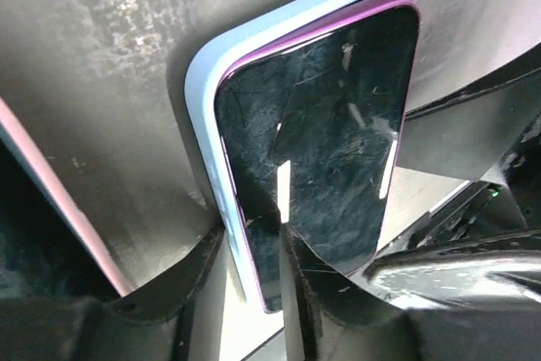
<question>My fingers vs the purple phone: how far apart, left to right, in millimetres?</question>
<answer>right 17 millimeters</answer>
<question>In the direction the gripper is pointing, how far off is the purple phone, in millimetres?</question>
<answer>11 millimeters</answer>
